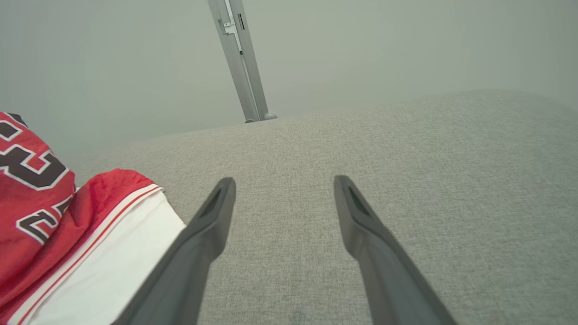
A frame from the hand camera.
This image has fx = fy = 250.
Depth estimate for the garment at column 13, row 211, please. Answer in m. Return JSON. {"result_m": 0.196}
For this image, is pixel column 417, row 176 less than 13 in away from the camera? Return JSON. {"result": true}
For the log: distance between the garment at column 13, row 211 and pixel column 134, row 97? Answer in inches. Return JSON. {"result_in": 23.5}
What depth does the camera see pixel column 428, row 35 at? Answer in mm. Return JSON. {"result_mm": 583}
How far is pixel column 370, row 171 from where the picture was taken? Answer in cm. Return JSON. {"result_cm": 24.8}
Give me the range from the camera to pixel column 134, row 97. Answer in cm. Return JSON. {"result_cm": 70.4}
